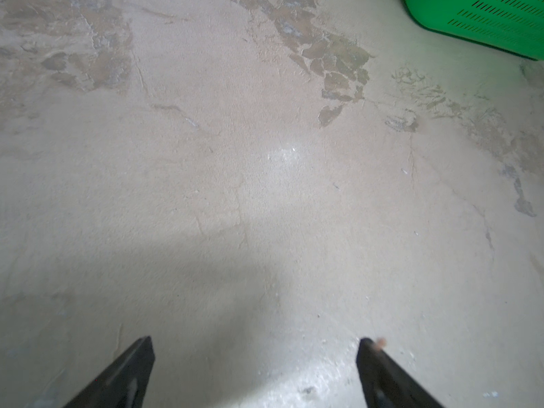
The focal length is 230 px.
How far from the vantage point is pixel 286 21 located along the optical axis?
0.709 ft

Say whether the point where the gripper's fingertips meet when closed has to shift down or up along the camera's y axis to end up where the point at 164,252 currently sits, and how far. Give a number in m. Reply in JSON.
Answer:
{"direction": "up", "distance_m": 0.022}

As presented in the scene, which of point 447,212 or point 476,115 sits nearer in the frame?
point 447,212

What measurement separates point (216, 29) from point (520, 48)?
1.464ft

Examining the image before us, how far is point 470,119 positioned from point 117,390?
37.9cm

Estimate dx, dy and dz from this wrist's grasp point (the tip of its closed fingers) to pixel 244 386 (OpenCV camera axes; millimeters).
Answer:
(-7, 45, 32)

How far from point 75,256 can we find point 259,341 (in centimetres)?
10.9

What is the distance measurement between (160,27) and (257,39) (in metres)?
0.079

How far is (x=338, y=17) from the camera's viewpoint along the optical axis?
247 millimetres

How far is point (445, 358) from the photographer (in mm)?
179

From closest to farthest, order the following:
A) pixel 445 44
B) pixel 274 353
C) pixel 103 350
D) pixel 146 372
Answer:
pixel 146 372 < pixel 103 350 < pixel 274 353 < pixel 445 44

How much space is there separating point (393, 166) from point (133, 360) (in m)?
0.225

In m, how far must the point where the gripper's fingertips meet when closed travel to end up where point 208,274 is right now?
0.050

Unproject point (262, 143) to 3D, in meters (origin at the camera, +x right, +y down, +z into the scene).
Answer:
(-0.008, -0.043, 0.171)

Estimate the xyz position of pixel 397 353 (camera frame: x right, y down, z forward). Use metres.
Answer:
(0.085, 0.095, 0.166)

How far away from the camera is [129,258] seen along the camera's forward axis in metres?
0.121

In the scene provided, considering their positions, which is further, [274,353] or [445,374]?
[445,374]

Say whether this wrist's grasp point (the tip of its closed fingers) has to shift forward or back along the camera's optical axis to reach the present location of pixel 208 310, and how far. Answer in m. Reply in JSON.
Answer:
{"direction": "forward", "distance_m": 0.034}

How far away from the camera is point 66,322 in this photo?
0.105 meters

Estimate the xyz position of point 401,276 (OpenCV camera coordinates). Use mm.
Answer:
(98, 51, 185)

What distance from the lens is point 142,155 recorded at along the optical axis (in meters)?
0.138

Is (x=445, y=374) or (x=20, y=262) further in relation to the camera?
(x=445, y=374)

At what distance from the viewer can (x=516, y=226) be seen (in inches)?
10.03

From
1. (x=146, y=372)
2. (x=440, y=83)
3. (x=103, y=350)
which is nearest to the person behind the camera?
(x=146, y=372)

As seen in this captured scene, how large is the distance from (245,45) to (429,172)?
7.98 inches

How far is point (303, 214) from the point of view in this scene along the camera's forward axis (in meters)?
0.168

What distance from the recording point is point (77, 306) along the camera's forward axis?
0.355 ft
